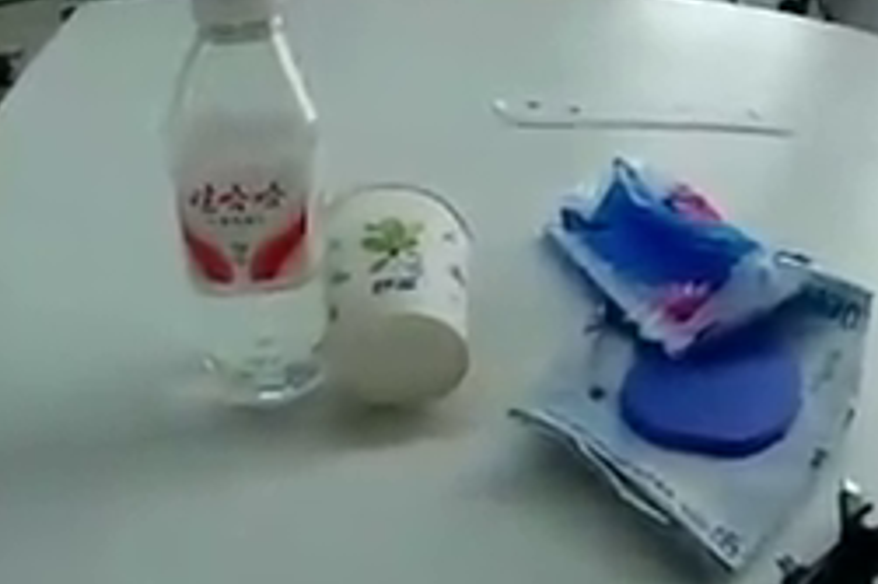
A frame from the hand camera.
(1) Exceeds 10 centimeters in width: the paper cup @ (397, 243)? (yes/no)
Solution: No.
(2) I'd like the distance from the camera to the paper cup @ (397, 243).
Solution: 11.4 inches.
